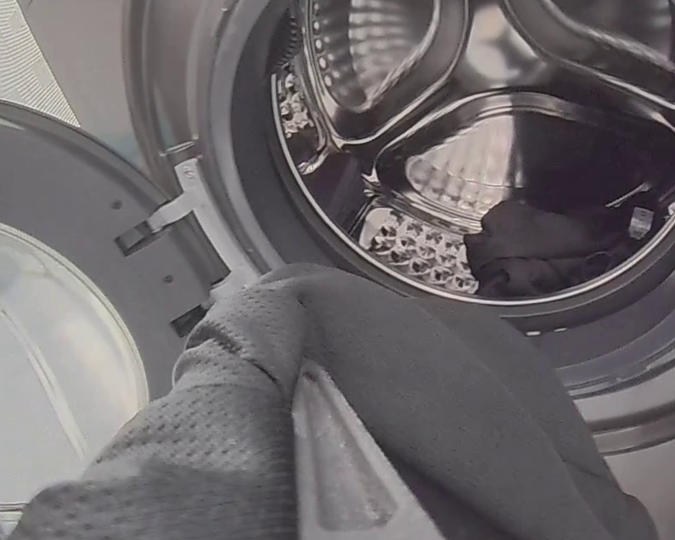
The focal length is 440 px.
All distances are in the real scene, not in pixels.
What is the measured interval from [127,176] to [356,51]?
33.9 cm

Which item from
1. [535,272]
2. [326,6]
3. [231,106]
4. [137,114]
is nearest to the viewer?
[231,106]

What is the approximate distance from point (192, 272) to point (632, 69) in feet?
1.508

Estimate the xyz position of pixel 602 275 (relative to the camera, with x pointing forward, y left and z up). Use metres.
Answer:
(0.315, -0.194, -0.014)

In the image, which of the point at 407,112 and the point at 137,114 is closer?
the point at 137,114

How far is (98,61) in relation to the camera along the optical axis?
10.94 inches

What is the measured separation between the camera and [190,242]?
0.327 metres

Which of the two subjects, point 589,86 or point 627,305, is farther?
point 589,86

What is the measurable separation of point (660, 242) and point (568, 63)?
0.745 ft

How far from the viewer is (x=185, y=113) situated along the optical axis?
286 mm

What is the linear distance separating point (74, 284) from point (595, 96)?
513 mm

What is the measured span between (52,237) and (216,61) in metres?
0.174

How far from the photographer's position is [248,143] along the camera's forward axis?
29.9cm

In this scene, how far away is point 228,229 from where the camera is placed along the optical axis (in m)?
0.343

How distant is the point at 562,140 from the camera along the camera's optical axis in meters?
0.462

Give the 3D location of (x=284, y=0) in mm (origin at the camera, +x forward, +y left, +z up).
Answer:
(207, 26, 144)

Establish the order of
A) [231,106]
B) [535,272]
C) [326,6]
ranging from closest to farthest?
1. [231,106]
2. [535,272]
3. [326,6]

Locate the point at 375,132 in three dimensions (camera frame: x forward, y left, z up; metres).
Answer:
(0.555, -0.053, 0.174)

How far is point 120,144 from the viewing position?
32.5 cm

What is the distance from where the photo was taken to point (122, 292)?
0.308 m

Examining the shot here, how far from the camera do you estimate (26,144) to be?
0.249m

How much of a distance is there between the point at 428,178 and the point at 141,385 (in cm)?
41.8

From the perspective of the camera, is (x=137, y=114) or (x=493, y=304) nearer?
(x=137, y=114)
